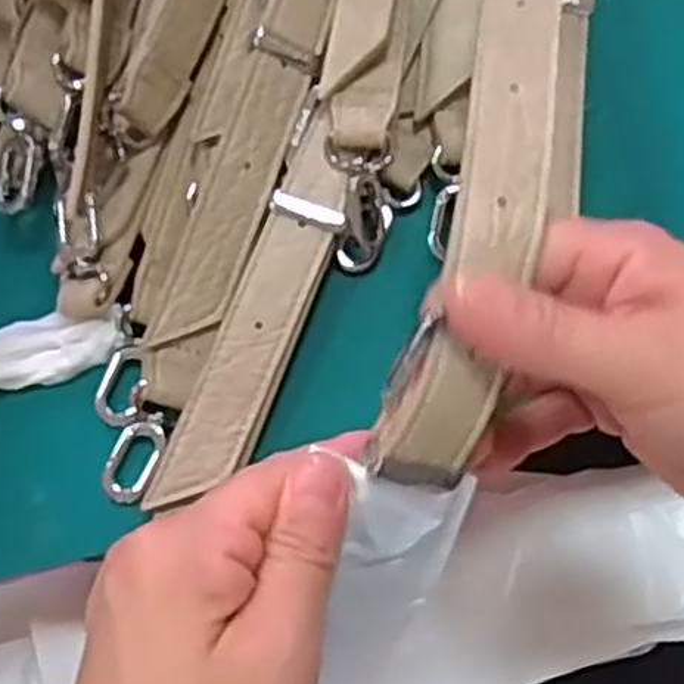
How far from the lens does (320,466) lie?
257mm

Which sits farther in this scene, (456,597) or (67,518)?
(456,597)

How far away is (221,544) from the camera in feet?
0.78

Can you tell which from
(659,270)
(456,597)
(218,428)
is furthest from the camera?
(456,597)

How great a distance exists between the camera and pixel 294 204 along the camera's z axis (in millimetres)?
349

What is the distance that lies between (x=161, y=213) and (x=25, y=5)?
95 mm

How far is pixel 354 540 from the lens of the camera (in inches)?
10.52

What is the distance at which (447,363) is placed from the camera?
0.820ft

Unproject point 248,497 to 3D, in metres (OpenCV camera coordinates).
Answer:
(-0.024, 0.040, 0.249)

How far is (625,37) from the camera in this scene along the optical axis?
39.7 cm

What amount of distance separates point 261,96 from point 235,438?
0.400ft

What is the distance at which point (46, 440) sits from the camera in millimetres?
349

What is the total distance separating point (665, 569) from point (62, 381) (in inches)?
10.60

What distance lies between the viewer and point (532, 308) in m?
0.24

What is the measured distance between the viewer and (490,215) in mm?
256

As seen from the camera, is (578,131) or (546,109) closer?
(546,109)

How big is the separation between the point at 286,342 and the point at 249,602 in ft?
0.40

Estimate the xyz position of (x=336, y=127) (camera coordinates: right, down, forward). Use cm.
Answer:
(-0.2, -7.5, 34.7)

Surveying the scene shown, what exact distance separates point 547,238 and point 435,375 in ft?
0.15

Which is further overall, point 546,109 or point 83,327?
point 83,327

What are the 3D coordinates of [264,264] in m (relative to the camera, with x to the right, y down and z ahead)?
(-0.027, -0.027, 0.346)

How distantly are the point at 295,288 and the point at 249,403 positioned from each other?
1.71 inches

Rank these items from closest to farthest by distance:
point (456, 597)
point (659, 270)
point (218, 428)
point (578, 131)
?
point (659, 270)
point (218, 428)
point (578, 131)
point (456, 597)
